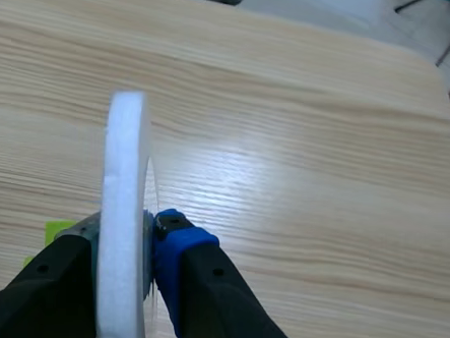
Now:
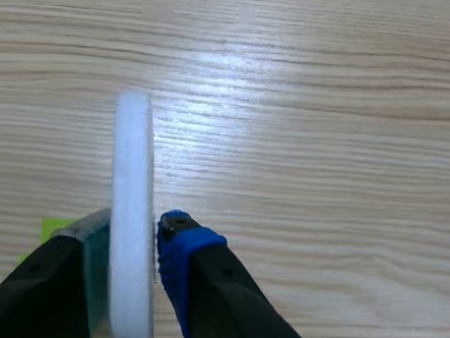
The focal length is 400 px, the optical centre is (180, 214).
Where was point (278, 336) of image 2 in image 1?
on the gripper
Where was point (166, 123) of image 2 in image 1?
hidden
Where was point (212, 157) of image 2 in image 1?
hidden
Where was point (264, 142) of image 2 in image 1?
hidden
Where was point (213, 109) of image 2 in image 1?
hidden
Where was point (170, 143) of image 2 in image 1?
hidden
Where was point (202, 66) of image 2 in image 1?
hidden
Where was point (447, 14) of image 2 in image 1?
[361, 212]
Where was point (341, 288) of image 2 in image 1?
out of view
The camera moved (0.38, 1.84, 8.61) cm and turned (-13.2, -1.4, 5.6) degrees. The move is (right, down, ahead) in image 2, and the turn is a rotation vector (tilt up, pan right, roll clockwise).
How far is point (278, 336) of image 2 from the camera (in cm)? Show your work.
Same point in image 1: it moves with the camera, so can't triangulate
Depth by eye ≈ 6.8 cm
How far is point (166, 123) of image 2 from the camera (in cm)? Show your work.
Same point in image 1: hidden, so can't triangulate
Depth by eye ≈ 17.1 cm
